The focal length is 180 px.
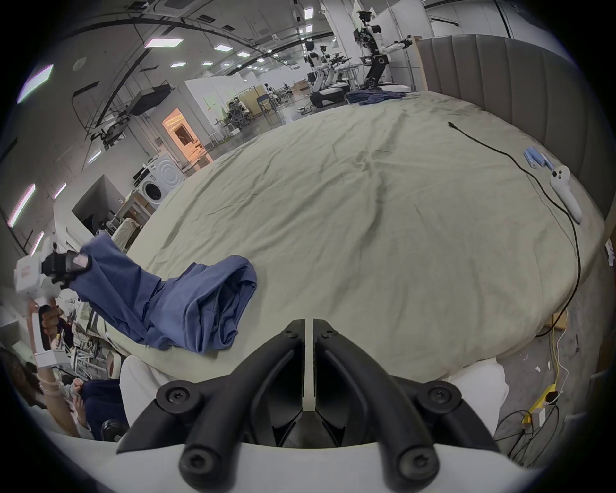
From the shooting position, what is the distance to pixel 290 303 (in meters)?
0.199

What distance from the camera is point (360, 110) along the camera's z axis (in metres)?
0.622

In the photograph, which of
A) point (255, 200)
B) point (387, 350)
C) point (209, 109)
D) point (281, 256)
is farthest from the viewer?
point (209, 109)

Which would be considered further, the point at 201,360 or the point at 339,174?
the point at 339,174

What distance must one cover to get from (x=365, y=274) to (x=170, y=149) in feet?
27.855

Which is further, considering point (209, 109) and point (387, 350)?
point (209, 109)

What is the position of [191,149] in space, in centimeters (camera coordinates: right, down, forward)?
(-462.0, -385.7, 562.8)

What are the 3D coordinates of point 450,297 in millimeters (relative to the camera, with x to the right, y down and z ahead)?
(137, 49, 137)

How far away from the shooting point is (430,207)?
0.209 m

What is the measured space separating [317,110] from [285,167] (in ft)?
12.349

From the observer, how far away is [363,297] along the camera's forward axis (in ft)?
0.570

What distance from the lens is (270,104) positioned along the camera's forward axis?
5075 millimetres

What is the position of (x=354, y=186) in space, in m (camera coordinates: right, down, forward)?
(0.078, -0.102, 0.290)

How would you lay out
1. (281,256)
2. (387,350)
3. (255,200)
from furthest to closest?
(255,200) > (281,256) > (387,350)

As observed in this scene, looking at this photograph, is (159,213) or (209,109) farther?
(209,109)

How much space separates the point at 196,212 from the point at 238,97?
24.841 feet

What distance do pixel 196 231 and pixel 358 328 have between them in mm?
435

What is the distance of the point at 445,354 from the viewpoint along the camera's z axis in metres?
0.110

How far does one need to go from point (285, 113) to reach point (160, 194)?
4014 mm

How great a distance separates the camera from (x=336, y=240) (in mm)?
232

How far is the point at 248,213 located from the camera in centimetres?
35.8

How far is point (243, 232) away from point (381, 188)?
0.249m

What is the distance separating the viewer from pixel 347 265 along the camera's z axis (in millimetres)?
204
